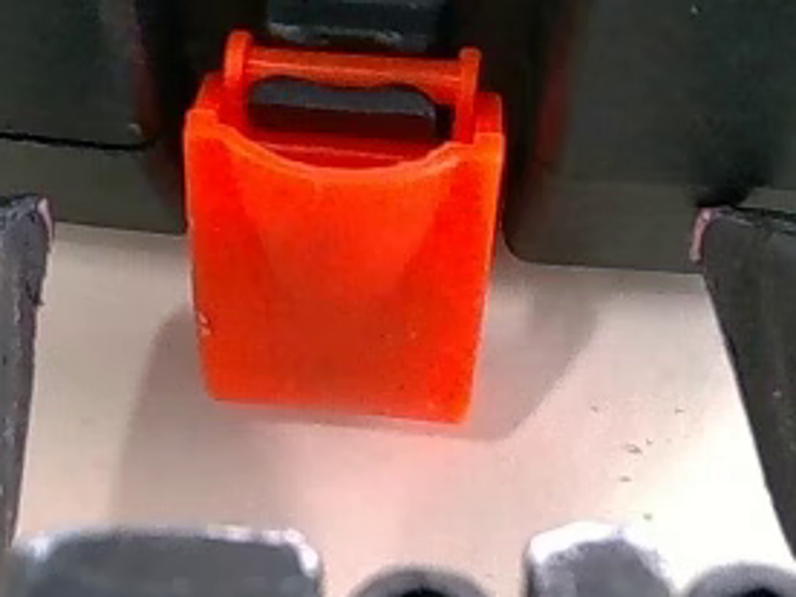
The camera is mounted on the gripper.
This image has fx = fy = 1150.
camera to the orange latch distance pls
(Unit: cm) Round it. Digits only.
10
Width of the orange latch greater than 6 centimeters?
no
